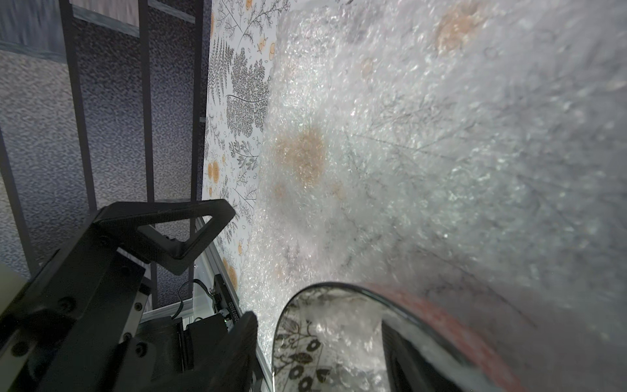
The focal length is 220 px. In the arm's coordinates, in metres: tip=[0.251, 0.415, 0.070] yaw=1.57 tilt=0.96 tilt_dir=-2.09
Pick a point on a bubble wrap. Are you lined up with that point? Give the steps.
Bubble wrap: at (442, 162)
Spot straight below the gripper: (390, 288)
Error right in the image ≈ 0.027 m
Error up in the image ≈ 0.066 m
Image right, in the arm's axes = (cos(yaw), sin(yaw)) = (cos(1.57), sin(1.57)) = (0.001, 1.000)
Image up, in the arm's axes = (-sin(yaw), cos(yaw)) = (-1.000, 0.001)
Move = error right × image right + error up × image up = 0.027 × (0.001, 1.000) + 0.066 × (-1.000, 0.001) = (-0.066, 0.027) m
Goal = tip + move = (0.251, 0.415) + (-0.066, 0.027) = (0.185, 0.442) m
Length of the move = √((-0.066)² + 0.027²) = 0.071 m
Lined up (within 0.02 m)? 0.071 ≥ 0.02, so no
